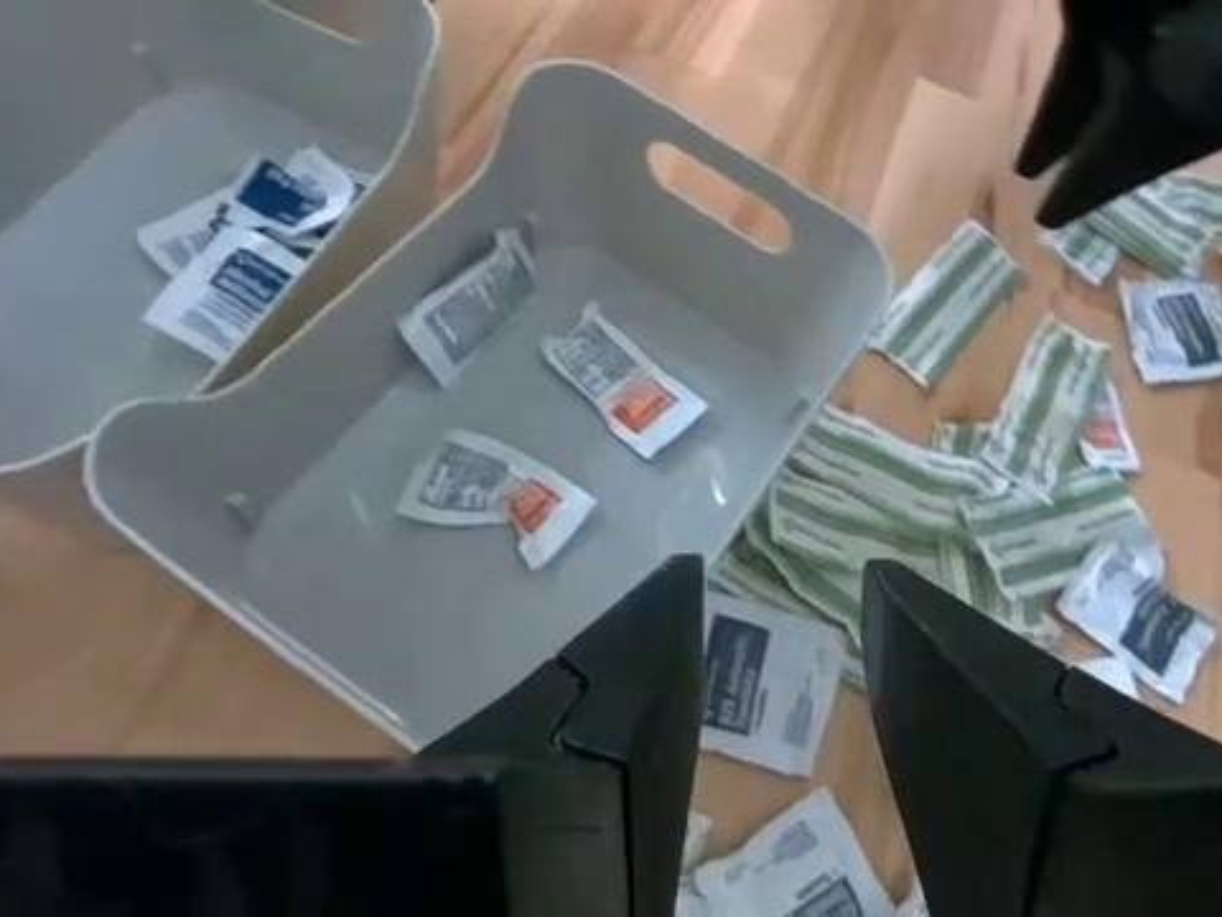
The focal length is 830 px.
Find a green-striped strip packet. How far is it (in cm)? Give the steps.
Location: (971, 276)
Endpoints: (914, 276), (978, 330)
Size in the image = sqrt((978 - 914)^2 + (330 - 276)^2) = 84 px
Actual size ≈ 3.6 cm
Distance = focal length * actual size / size in the image = 830 * 3.6 / 84 = 35.6 cm
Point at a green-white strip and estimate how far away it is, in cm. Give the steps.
Location: (1060, 378)
Endpoints: (1008, 392), (1082, 427)
Size in the image = sqrt((1082 - 1008)^2 + (427 - 392)^2) = 82 px
Actual size ≈ 3.4 cm
Distance = focal length * actual size / size in the image = 830 * 3.4 / 82 = 34.4 cm
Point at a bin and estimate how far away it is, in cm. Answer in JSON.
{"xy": [245, 480], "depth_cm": 24.9}
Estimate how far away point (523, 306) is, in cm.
31.0
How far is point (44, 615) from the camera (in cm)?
24.5
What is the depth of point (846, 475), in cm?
31.0
